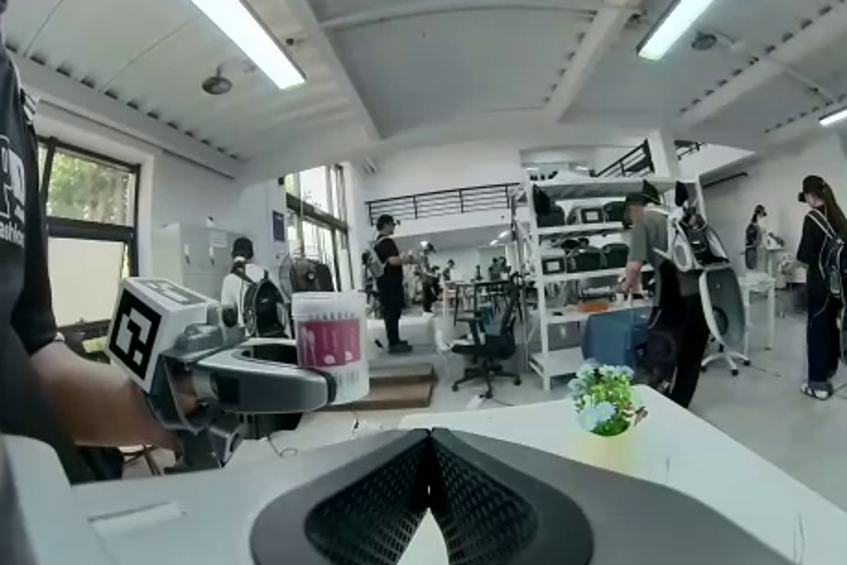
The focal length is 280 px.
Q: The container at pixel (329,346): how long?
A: 7.4 cm
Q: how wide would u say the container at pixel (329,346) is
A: 4.7 cm
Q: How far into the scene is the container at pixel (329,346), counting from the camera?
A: 17.9 cm
